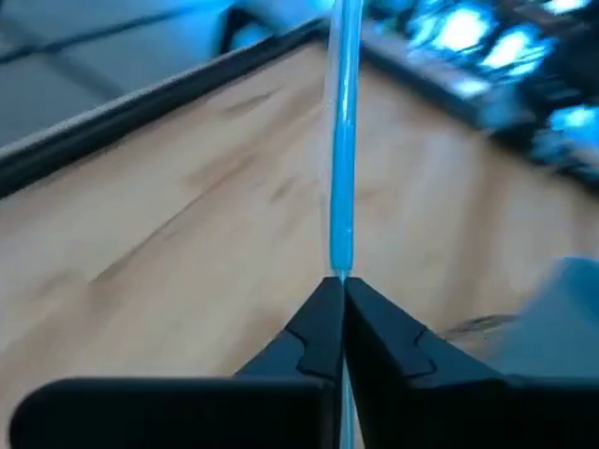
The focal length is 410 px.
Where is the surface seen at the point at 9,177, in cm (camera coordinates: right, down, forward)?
(-22.2, -3.6, 31.1)

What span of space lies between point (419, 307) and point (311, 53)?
46.0 centimetres

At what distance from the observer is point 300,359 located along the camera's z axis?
2.48 inches

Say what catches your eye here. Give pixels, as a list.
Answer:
- utensil (341, 137)

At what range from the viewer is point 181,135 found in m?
0.413

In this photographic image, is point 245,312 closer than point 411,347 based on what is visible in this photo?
No

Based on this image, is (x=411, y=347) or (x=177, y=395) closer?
(x=177, y=395)

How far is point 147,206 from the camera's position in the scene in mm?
341

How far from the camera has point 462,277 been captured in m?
0.392

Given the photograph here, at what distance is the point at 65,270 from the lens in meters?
0.287

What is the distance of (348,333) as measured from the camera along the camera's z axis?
88 mm

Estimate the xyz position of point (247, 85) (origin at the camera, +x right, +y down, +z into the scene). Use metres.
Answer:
(-0.065, -0.177, 0.515)

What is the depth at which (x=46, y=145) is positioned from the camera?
1.113 ft

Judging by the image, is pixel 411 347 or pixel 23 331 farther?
pixel 23 331

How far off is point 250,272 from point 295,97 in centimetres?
29.3

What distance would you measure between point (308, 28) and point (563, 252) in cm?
50.2

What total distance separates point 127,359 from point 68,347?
37mm

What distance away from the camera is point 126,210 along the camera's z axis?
0.333 metres
